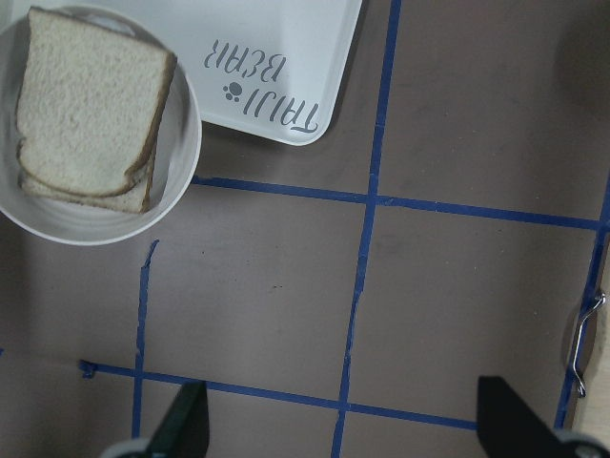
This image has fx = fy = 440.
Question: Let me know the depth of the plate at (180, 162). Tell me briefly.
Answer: Roughly 0.376 m from the viewpoint.

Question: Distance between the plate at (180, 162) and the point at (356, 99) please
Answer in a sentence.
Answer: I'd say 0.194 m.

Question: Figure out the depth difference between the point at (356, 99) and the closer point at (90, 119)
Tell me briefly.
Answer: About 0.121 m further away.

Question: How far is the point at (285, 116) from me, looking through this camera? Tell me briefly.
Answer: Estimated at 0.465 m.

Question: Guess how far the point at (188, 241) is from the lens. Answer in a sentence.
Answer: That's 0.496 m.

